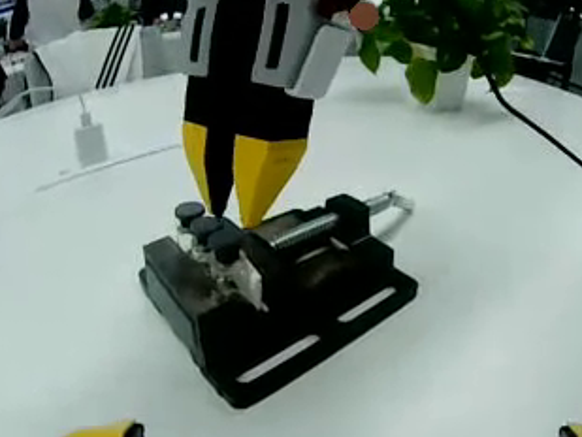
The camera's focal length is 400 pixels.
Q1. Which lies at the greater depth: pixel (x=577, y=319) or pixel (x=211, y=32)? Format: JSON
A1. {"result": "pixel (x=577, y=319)"}

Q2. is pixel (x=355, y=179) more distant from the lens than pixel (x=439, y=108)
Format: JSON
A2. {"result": false}

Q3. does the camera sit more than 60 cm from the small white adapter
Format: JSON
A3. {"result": false}

